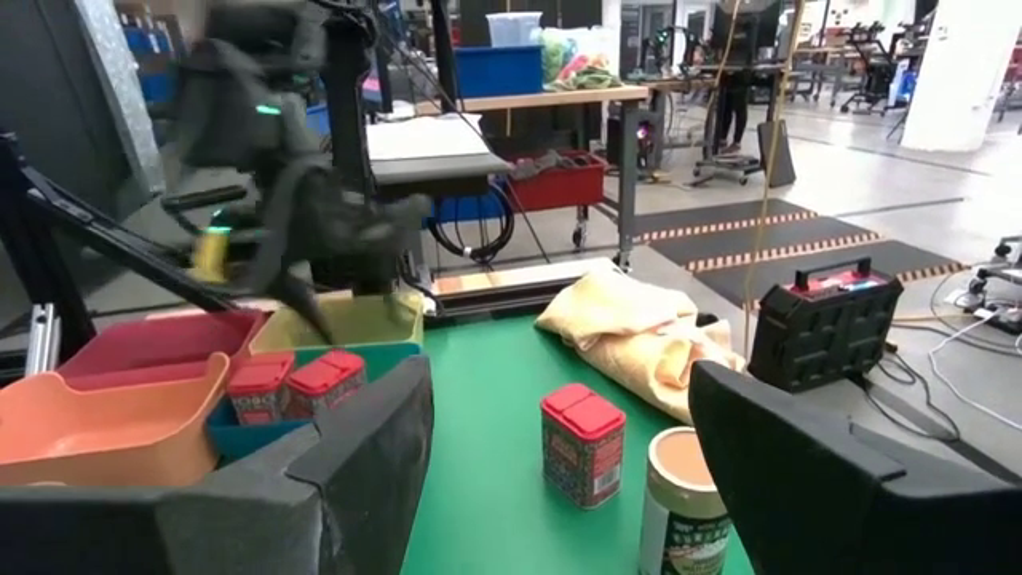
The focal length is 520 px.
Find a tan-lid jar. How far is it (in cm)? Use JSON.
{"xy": [690, 495], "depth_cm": 31.1}
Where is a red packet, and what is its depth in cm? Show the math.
Location: (578, 444)
Opposite edges: (582, 384), (582, 508)
Size in pixels = 508 - 384 = 124 px
Physical size ≈ 10.4 cm
Depth = focal length × physical size / size in pixels = 520 × 10.4 / 124 = 43.6 cm
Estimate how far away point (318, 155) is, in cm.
39.5
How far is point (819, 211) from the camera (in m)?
3.805
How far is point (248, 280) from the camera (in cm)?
38.5
